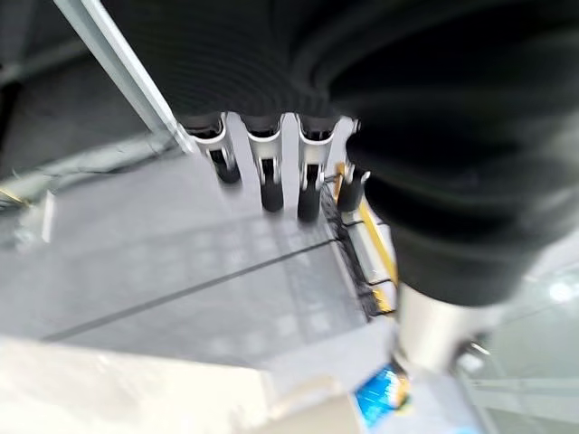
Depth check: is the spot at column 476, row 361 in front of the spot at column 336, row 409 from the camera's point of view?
Yes
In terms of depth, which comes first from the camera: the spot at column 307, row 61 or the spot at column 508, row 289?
The spot at column 307, row 61
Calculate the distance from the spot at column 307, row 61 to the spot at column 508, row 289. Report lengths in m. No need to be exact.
Around 0.12m
